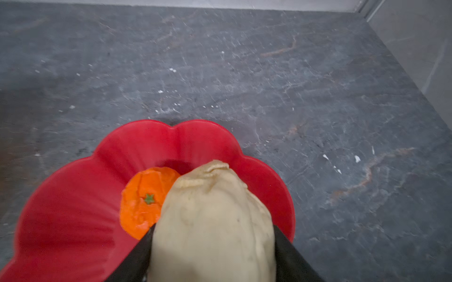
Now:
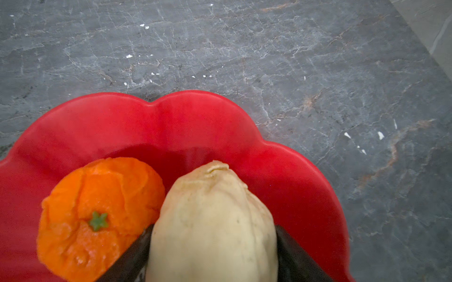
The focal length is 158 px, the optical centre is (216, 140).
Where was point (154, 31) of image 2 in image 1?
[179, 73]
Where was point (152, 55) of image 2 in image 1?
[176, 91]
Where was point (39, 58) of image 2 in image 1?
[104, 93]
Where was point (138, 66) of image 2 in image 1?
[166, 99]
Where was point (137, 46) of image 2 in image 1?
[167, 84]
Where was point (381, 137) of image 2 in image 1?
[357, 160]
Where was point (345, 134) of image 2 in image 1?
[324, 155]
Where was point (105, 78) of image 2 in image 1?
[144, 107]
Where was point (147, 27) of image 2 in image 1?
[174, 70]
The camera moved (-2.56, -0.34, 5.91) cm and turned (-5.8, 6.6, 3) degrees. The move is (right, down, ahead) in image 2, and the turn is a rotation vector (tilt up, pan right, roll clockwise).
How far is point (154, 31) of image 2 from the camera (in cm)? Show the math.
Same point in image 1: (179, 73)
Lens distortion: small, but non-square pixels can throw off triangulation
Depth ≈ 21.3 cm
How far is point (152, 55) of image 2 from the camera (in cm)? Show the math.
Same point in image 1: (176, 91)
Lens distortion: small, but non-square pixels can throw off triangulation
Depth ≈ 19.9 cm
